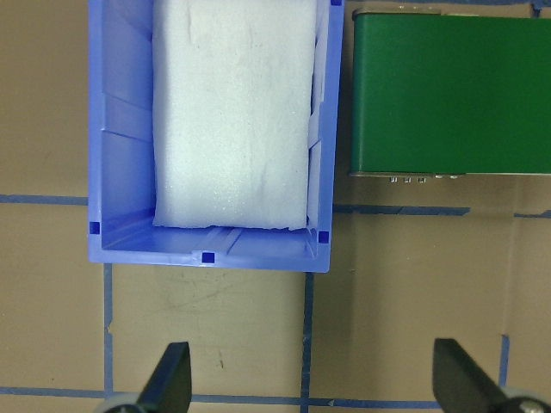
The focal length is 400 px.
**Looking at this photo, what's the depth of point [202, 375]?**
Maybe 19.1 in.

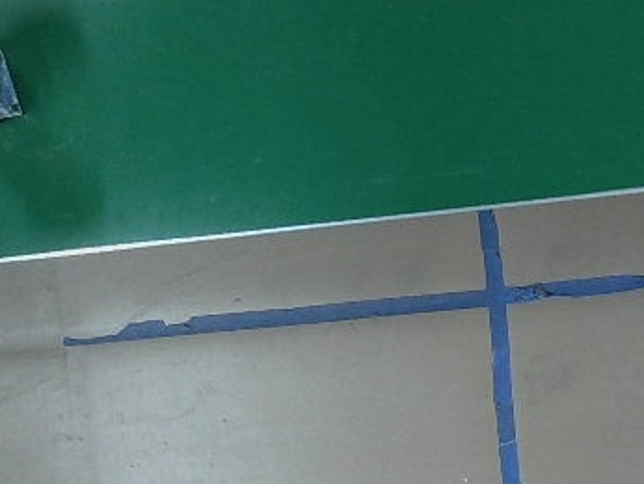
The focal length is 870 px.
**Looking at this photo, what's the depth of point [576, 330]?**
Maybe 18.7 in.

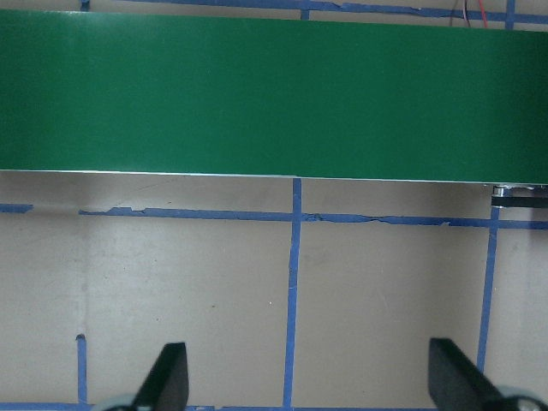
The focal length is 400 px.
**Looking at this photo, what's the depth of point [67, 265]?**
Maybe 18.2 in.

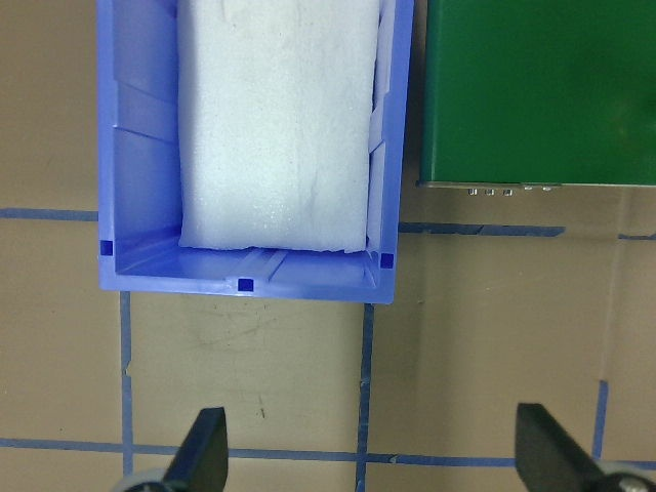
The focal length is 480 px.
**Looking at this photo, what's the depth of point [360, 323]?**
Maybe 18.5 in.

